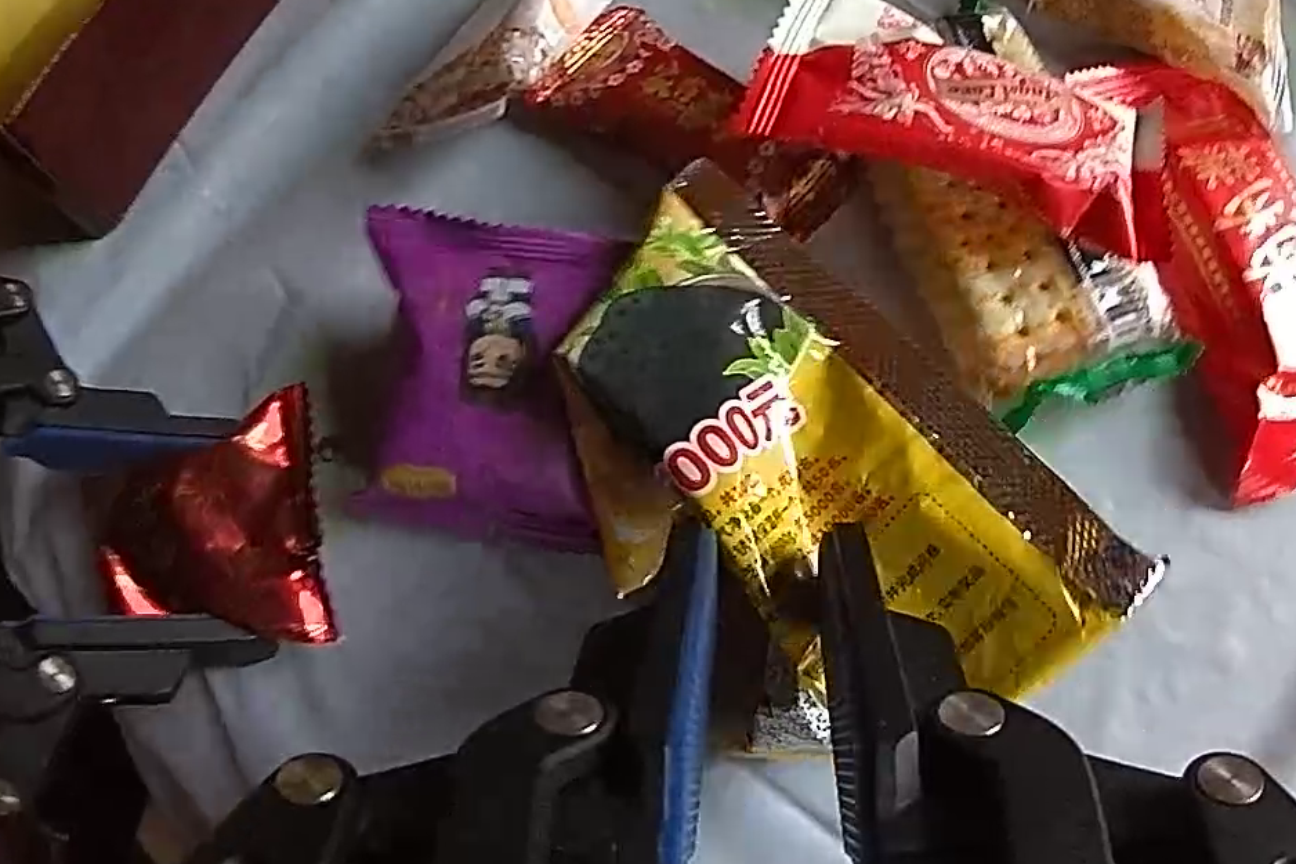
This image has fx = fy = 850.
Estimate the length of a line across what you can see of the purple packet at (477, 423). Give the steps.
Actual size ~ 6.0 cm
Edges: (466, 536), (499, 224)
Apparent size = sqrt((499 - 466)**2 + (536 - 224)**2) = 314 px
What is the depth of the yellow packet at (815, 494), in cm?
13.5
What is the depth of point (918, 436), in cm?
12.7
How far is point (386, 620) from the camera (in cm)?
15.4
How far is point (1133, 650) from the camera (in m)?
0.159
